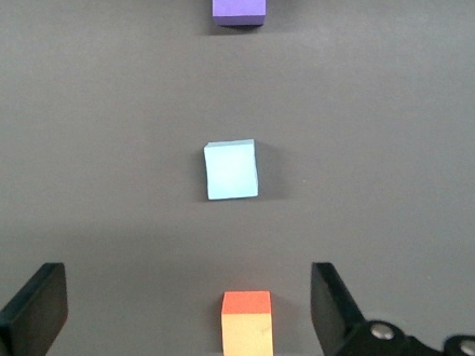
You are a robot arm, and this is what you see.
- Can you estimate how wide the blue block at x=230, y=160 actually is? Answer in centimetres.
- around 6.0 cm
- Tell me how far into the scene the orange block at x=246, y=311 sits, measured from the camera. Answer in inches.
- around 20.2 in
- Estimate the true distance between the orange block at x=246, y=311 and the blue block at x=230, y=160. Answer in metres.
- around 0.187 m
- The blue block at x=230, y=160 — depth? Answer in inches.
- around 20.2 in
